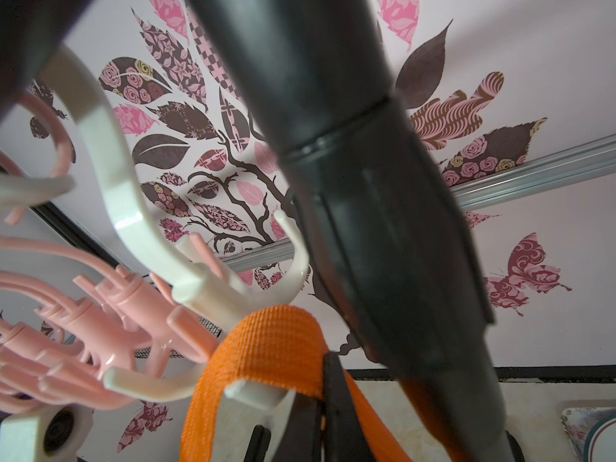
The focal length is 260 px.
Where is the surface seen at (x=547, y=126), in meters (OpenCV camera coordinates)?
(0.316, -0.129, 0.317)

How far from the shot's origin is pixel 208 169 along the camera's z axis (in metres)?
0.50

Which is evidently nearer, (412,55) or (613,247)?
(412,55)

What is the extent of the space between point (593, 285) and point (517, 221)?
18.4 cm

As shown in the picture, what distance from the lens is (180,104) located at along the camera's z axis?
0.44 m

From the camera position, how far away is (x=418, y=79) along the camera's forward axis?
0.33 meters

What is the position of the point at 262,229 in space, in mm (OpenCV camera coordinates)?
(-96, -4, 562)

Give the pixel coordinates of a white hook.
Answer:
(251, 394)

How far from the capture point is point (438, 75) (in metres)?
0.32

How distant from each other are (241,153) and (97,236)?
0.55 m

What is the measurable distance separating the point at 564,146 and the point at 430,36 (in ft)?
0.76

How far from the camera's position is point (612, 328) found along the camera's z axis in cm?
44.8

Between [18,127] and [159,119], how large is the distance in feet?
1.23

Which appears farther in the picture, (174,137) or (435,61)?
(174,137)

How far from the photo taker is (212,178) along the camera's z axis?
0.51m

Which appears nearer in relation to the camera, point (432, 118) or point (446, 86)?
point (446, 86)

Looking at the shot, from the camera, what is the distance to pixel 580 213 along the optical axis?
14.50 inches

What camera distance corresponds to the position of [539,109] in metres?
0.31
